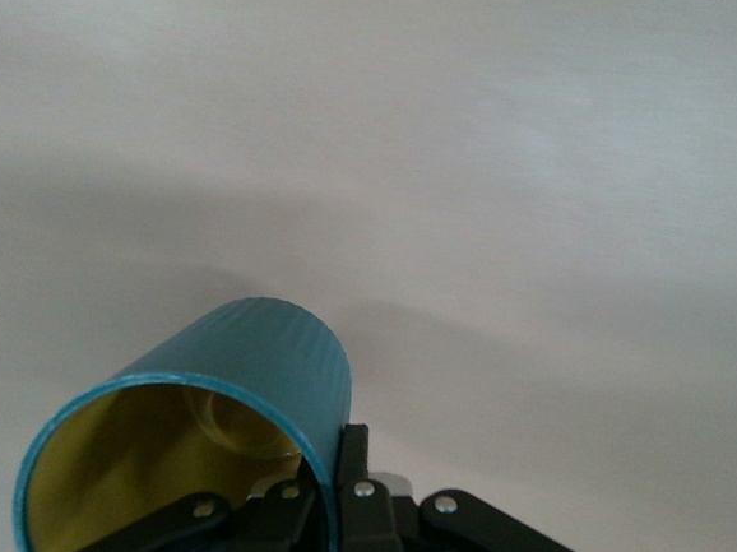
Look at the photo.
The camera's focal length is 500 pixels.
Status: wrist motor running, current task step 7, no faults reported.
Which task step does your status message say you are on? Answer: The status message says I am on task step 7.
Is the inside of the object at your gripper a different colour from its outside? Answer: Yes, the inside is yellowish while the outside is blue.
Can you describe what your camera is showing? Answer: My black gripper is holding the rim of a blue cup with a yellowish inside, above a plain pale surface.
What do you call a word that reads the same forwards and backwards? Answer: A palindrome.
Which one's further back, the spot at pixel (593, 260) or the teal cup at (259, 357)? Use a full sentence. Answer: Given the spot at pixel (593, 260) and the teal cup at (259, 357), the farther one from the lens is the spot at pixel (593, 260).
